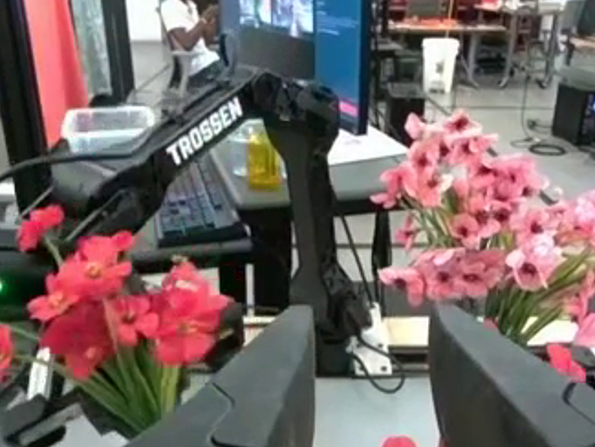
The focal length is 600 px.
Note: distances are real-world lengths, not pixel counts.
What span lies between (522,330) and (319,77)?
0.790 meters

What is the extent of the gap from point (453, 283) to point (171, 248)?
27.74 inches

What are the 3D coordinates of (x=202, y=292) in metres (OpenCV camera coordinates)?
(-0.066, 0.048, 0.413)

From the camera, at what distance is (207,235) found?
1079 mm

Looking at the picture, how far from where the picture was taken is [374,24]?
984 mm

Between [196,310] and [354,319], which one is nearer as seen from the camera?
[196,310]

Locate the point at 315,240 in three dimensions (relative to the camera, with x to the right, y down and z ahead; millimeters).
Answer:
(23, 21, 712)

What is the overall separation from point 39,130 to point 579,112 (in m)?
5.418

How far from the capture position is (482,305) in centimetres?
45.6

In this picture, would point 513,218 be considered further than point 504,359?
Yes

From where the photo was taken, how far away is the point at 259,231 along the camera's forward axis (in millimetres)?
1079

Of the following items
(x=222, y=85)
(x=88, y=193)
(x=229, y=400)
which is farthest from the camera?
(x=222, y=85)

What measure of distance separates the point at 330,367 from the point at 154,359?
48.0 centimetres

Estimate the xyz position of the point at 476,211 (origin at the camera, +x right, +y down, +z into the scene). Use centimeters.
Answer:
(13.9, -0.9, 45.2)

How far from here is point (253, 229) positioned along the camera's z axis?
1.081 m

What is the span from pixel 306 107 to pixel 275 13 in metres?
0.740

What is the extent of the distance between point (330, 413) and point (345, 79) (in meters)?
0.581

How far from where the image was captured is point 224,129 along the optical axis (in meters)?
0.548

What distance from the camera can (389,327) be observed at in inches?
36.91

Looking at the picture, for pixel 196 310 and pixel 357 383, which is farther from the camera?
pixel 357 383

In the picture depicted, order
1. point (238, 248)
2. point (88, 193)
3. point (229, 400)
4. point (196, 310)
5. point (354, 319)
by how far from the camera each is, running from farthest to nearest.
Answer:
point (238, 248), point (354, 319), point (88, 193), point (196, 310), point (229, 400)

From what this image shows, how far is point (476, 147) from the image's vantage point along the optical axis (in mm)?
451

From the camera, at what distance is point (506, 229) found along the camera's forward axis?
0.445m
